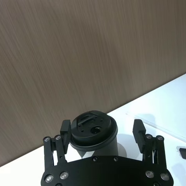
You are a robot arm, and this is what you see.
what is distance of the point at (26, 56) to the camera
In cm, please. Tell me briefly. Depth: 34.7 centimeters.
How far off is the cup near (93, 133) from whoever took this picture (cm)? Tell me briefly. It's 24.7 centimeters away.
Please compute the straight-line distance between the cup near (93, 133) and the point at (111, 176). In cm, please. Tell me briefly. Around 13.8 centimeters, point to point.
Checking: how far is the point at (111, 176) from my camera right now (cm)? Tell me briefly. Roughly 10.9 centimeters.
